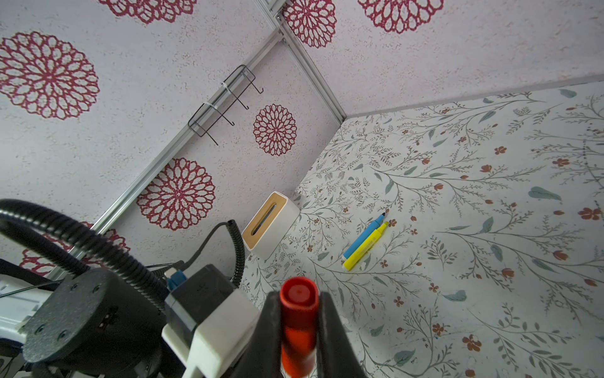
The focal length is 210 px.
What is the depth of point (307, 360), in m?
0.08
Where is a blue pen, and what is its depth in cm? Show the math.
Position in the image: (376, 223)
Endpoints: (344, 256), (385, 214)
Size in the image = sqrt((385 - 344)**2 + (256 - 214)**2) = 59 px
Actual size ~ 11.5 cm
Depth = focal length * actual size / size in the image = 210 * 11.5 / 59 = 40.9 cm
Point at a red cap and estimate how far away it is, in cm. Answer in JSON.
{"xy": [299, 294], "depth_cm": 8.0}
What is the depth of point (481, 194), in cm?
34.1
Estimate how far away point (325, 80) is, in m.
0.80
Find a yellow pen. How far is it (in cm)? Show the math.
Position in the image: (349, 264)
Endpoints: (345, 268), (387, 223)
Size in the image = sqrt((387 - 345)**2 + (268 - 223)**2) = 62 px
Actual size ~ 11.6 cm
Depth = focal length * actual size / size in the image = 210 * 11.6 / 62 = 39.3 cm
